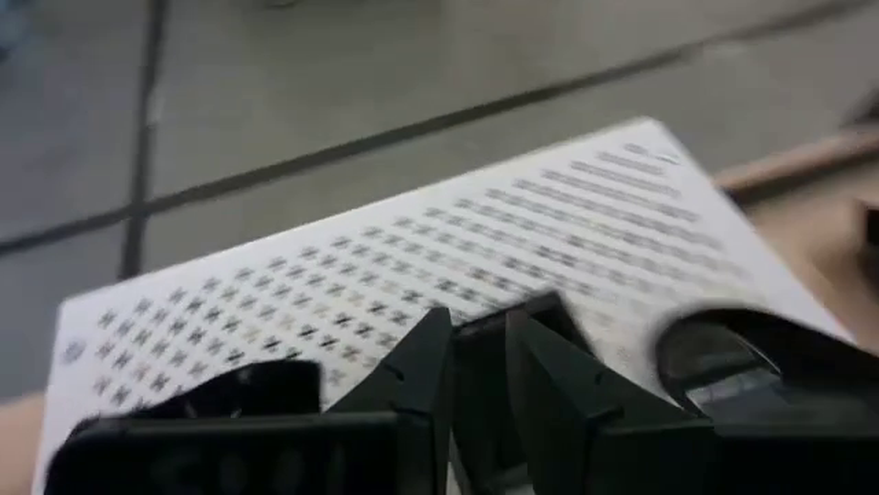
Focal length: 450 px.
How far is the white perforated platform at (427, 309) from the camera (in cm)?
19.7
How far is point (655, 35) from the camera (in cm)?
189.3
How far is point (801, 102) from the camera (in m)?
1.605
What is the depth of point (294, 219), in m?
1.491
